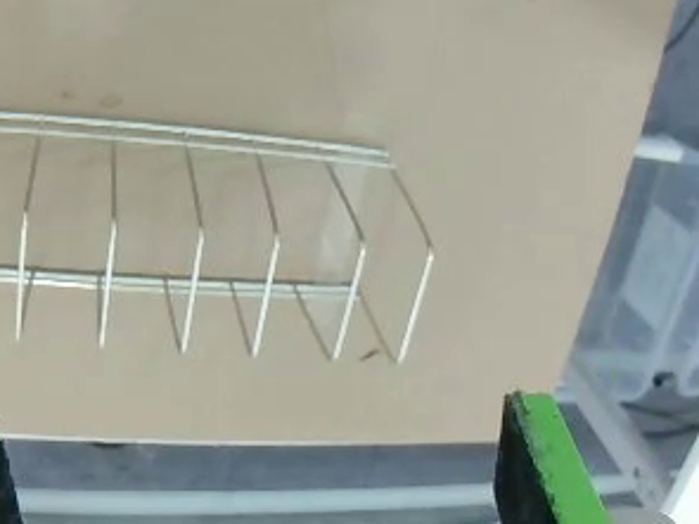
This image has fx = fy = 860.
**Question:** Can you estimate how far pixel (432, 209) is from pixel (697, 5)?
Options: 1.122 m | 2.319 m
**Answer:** 1.122 m

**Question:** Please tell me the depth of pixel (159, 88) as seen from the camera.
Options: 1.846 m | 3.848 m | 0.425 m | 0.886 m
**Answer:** 0.425 m

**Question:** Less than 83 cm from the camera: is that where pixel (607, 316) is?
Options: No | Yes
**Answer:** No

